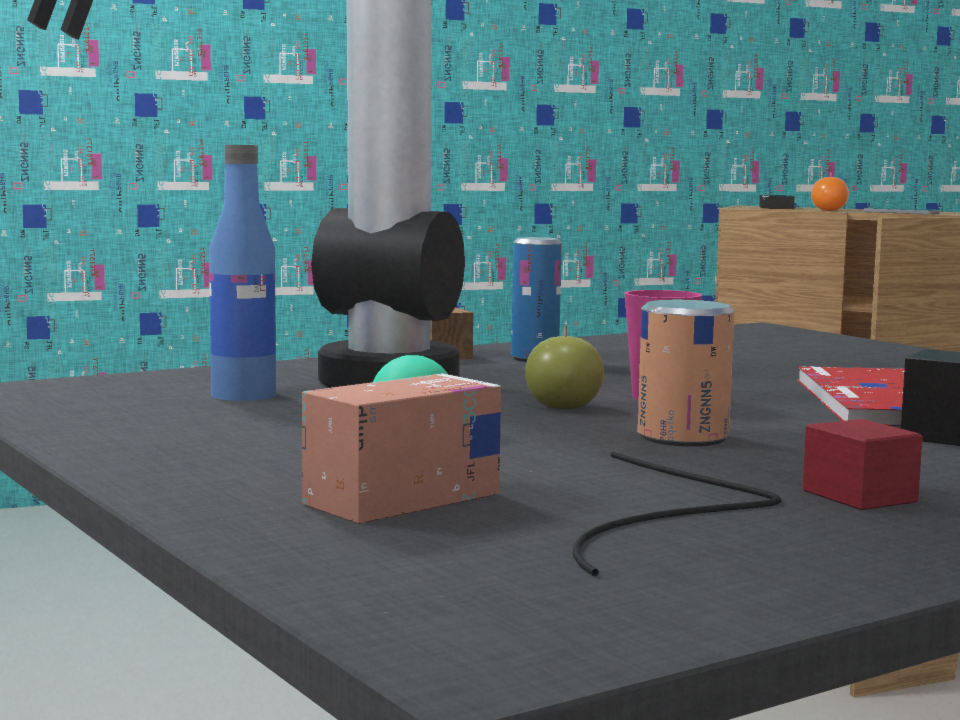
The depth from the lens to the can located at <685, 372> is 1.09 metres.
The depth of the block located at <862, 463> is 0.91 metres.
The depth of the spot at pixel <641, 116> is 4.90 metres.
